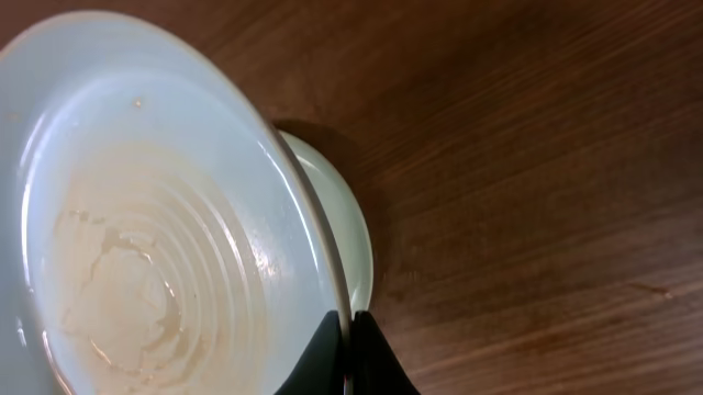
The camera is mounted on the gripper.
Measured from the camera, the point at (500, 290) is 0.216 m away.
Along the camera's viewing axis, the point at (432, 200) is 0.226 m out.
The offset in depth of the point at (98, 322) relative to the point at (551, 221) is -0.068 m.
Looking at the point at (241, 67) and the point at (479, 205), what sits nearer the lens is the point at (479, 205).
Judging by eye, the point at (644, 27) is 0.185 m from the camera.
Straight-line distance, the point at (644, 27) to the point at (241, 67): 0.251 m.
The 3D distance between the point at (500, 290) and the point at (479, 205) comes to 0.053 m.
